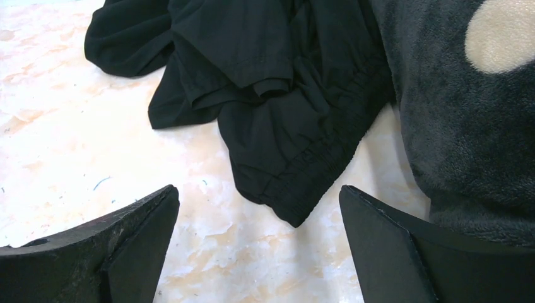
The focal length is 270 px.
Input: From the fingertips, how far forward (along the gripper axis) is the black cloth at (x=277, y=69)?
Output: 12.5 cm
Input: left or right of the jaws: the black cloth at (x=277, y=69)
Output: right
